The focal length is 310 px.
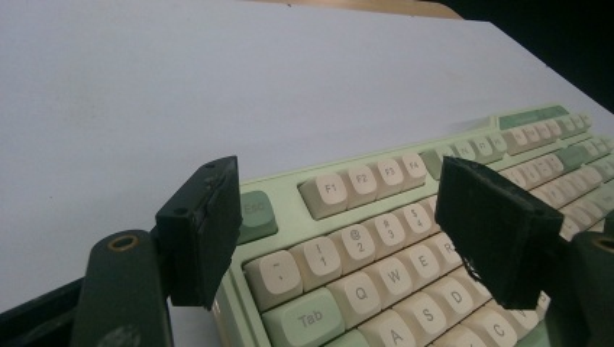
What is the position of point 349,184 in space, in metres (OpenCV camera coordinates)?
(0.021, 0.005, 0.147)

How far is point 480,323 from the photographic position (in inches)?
5.11

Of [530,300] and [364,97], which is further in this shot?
[364,97]

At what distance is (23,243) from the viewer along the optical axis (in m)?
0.126

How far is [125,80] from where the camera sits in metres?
0.200

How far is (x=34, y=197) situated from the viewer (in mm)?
138

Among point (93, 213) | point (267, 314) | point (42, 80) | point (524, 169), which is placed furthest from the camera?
point (524, 169)

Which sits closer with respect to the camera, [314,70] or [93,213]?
[93,213]

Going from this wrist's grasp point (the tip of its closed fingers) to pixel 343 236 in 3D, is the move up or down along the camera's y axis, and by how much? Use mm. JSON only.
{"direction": "down", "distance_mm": 20}

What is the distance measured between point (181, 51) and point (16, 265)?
17.2 cm

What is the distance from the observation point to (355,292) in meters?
0.120

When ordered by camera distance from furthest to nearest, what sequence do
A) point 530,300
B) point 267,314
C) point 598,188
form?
point 598,188 > point 267,314 > point 530,300

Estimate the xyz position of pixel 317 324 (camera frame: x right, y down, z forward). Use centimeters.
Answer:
(0.4, 5.3, 10.8)

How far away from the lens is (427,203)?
0.516 ft

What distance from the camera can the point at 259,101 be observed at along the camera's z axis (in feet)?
0.736

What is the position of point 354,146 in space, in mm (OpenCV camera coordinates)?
(35, -19, 224)

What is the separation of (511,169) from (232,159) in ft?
0.608

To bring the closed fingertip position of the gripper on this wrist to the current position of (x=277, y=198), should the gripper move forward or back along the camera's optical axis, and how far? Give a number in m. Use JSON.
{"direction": "forward", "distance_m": 0.027}

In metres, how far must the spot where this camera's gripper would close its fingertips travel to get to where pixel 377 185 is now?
0.049

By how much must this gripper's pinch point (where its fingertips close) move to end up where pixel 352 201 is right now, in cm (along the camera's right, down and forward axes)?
(1.2, 0.7, 3.6)

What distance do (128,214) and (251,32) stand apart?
0.201 metres

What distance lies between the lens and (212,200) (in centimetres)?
7.6

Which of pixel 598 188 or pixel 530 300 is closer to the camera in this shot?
pixel 530 300

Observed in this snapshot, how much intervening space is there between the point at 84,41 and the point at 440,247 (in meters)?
0.256

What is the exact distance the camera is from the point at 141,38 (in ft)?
0.756

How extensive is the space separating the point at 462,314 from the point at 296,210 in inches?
3.24

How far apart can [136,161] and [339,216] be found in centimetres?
11.0
